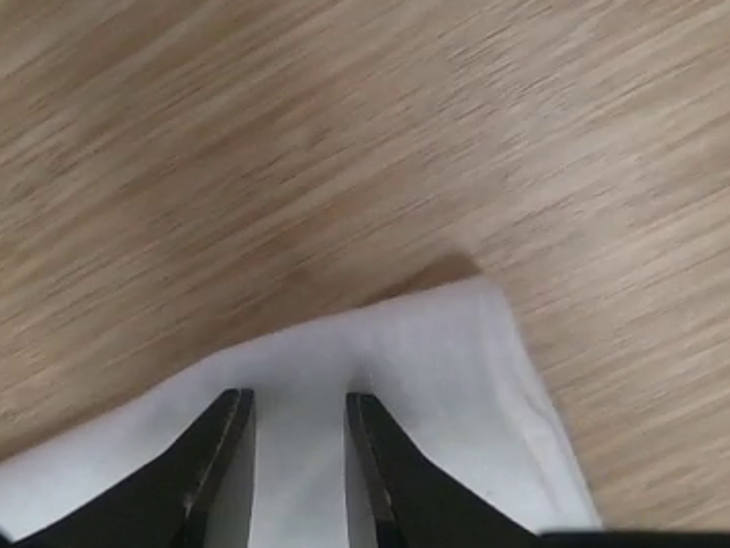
**Question:** How far is the point at (651,5) from where the picture was taken? In millimetres, please. Roughly is fine.
**Answer:** 135

**Question:** Report the depth value at the point at (692,444). In millimetres, please. Roughly is fine.
**Answer:** 161

**Question:** Depth of the point at (479,487) from the viewer? In millimetres, please. Roughly is fine.
**Answer:** 160

**Question:** I want to know how far the point at (305,538) is from the camera. In millimetres, please. Roughly is fine.
**Answer:** 163

**Question:** distance from camera to the point at (628,52)? In millimetres, please. Roughly is fine.
**Answer:** 137

